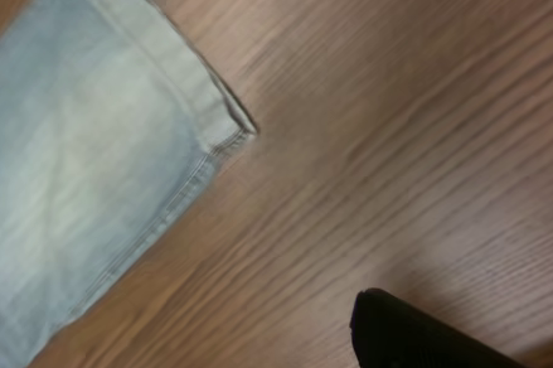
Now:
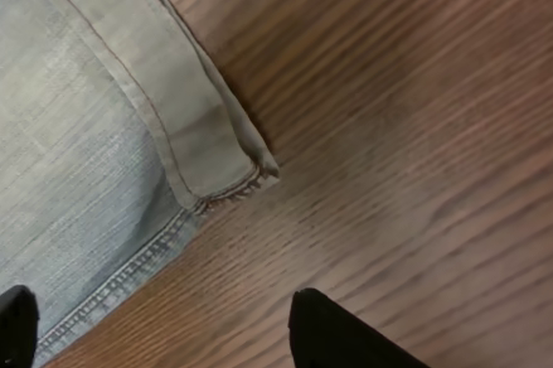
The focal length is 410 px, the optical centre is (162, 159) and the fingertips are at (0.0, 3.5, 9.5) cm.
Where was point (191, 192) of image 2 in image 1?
[208, 142]
